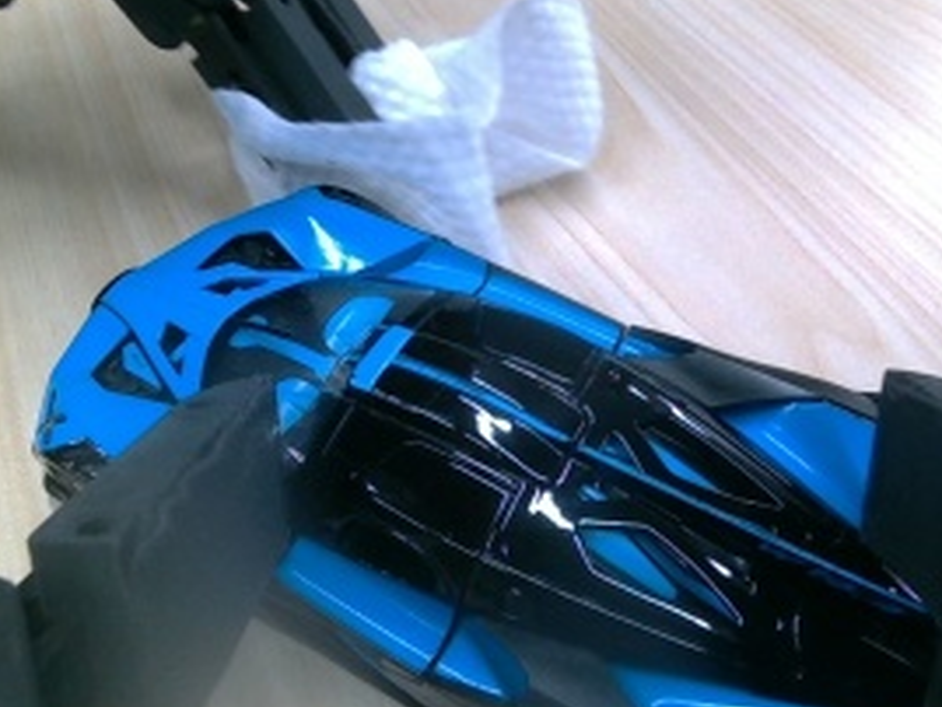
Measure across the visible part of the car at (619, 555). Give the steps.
True span ≈ 13.4 cm
Edges: (76, 343), (927, 676)
Span in pixels = √((927 - 76)² + (676 - 343)²) = 914 px
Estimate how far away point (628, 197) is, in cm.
17.4
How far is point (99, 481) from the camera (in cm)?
6.7
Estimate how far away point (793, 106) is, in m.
0.194
